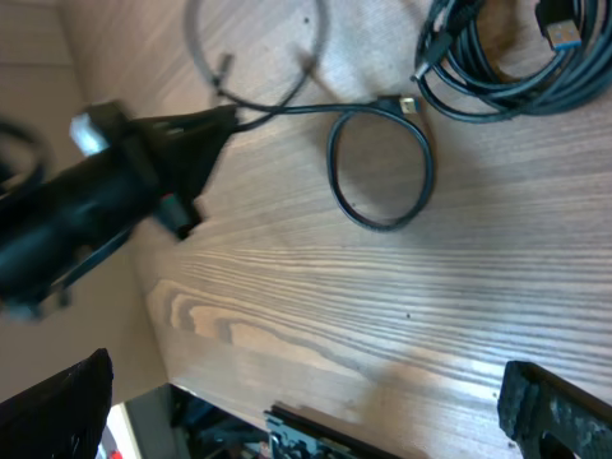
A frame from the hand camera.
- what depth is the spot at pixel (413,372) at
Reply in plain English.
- 387 mm.
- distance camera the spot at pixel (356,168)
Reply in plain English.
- I'd estimate 372 mm.
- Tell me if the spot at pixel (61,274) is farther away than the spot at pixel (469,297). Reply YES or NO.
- NO
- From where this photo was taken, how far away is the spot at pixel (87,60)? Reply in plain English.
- Close to 764 mm.
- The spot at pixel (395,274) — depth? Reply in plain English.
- Depth: 371 mm.
